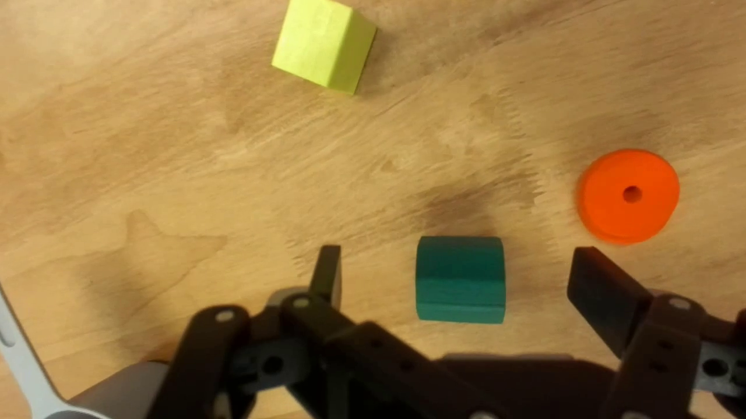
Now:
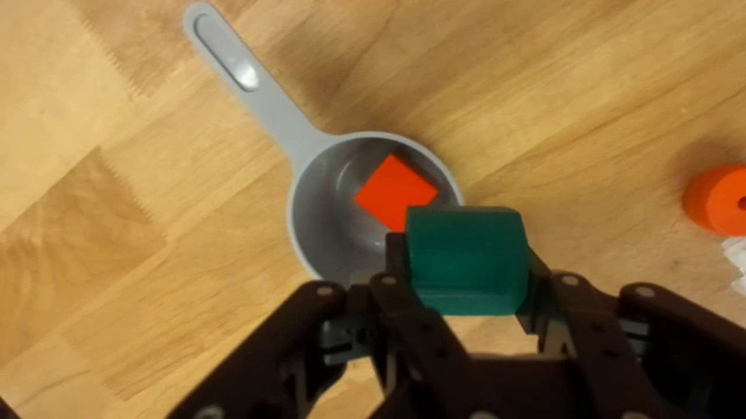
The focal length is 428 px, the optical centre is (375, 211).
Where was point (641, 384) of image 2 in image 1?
on the gripper
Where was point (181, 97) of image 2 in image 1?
[9, 273]
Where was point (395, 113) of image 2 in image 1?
hidden
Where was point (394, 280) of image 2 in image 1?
on the gripper
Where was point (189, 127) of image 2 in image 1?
[12, 298]
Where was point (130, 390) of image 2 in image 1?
out of view
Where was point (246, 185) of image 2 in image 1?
[52, 359]
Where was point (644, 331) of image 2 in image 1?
on the gripper
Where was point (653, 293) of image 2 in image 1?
on the gripper
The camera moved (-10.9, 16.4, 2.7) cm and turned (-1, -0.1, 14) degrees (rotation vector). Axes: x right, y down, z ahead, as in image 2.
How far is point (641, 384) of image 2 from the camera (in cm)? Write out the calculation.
In image 1: it moves with the camera, so can't triangulate
Depth ≈ 7.7 cm
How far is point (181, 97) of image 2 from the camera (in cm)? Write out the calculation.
In image 1: (9, 273)
Lens distortion: small
Without the rotation = (9, 273) rotated by (1, 0.1, -14) degrees = (37, 351)
Parallax in y = 351 - 97 = 254 px
Pixels from centre = 351 - 211 = 140 px
Depth = (focal length * move down - pixels from centre * move ahead) / parallax = (428 * 16.4 - 140 * 2.7) / 254 = (7019.2 - 378) / 254 = 6641.2 / 254 = 26.1 cm
